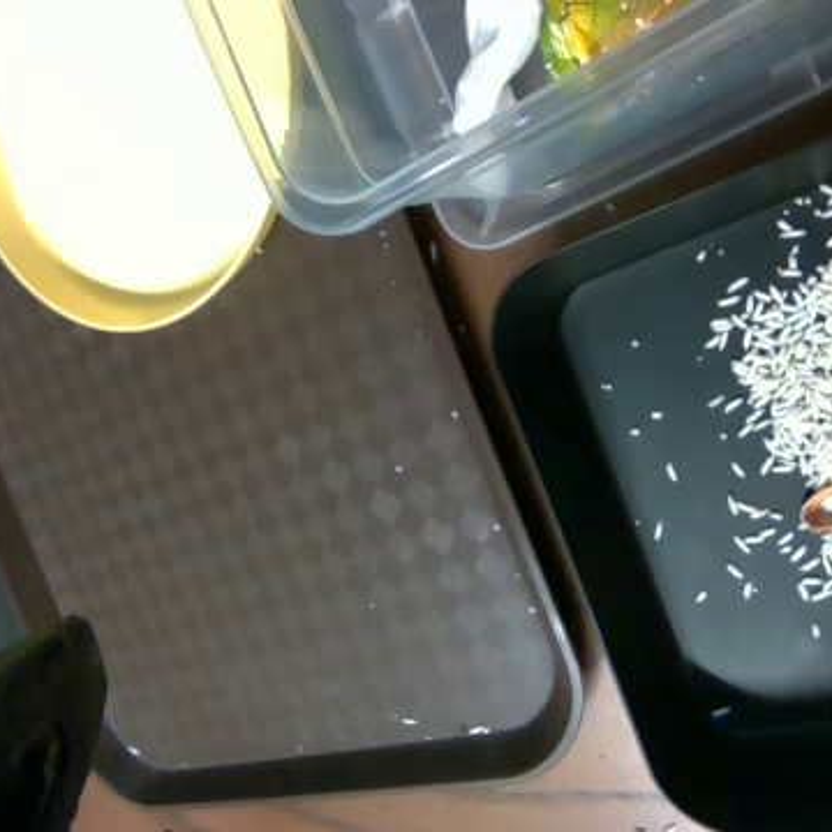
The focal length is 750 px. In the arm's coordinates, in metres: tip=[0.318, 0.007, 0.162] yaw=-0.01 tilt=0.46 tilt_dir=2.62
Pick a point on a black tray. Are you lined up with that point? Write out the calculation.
Black tray: at (604, 310)
Spot straight below the gripper: (669, 425)
Gap right in the image ≈ -0.022 m
Gap up in the image ≈ 0.037 m
Image right, in the arm's axes = (cos(yaw), sin(yaw)) = (cos(-0.01), sin(-0.01)) = (1.000, -0.010)
Image up, in the arm's axes = (-sin(yaw), cos(yaw)) = (0.010, 1.000)
Move = gap right * image right + gap up * image up = -0.022 * (1.000, -0.010) + 0.037 * (0.010, 1.000) = (-0.022, 0.037) m
Target = tip + move = (0.318, 0.007) + (-0.022, 0.037) = (0.296, 0.044) m
Distance to move = sqrt((-0.022)^2 + 0.037^2) = 0.043 m
Lined up (within 0.02 m)? 0.043 >= 0.02, so no
